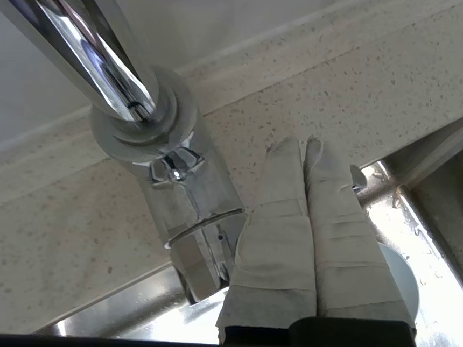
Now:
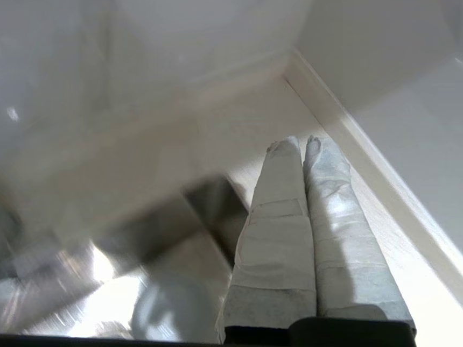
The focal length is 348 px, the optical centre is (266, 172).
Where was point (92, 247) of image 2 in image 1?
hidden
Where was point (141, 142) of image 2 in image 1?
[361, 32]
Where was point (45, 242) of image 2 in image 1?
[238, 178]
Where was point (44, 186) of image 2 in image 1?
[231, 95]
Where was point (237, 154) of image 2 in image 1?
out of view
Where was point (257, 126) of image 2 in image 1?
out of view
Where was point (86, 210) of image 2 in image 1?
[291, 134]
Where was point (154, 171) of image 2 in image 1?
[385, 78]
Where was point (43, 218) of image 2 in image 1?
[232, 143]
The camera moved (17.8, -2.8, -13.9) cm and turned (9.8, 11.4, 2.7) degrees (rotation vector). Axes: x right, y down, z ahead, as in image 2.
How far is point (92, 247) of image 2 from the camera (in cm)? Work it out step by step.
Same point in image 1: hidden, so can't triangulate
Depth by eye ≈ 40.1 cm
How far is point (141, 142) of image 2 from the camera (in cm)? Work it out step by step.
Same point in image 1: (361, 32)
Lens distortion: small
Without the rotation = (361, 32) rotated by (-9.8, -11.4, -2.7) degrees = (282, 98)
Disparity in x = 282 - 141 = 141 px
Pixels from centre = 282 - 266 = 16 px
Depth = (focal length × move right - pixels from centre × move ahead) / disparity = (348 × 17.8 - 16 × (-13.9)) / 141 = (6194.4 - (-222.4)) / 141 = 6416.8 / 141 = 45.5 cm
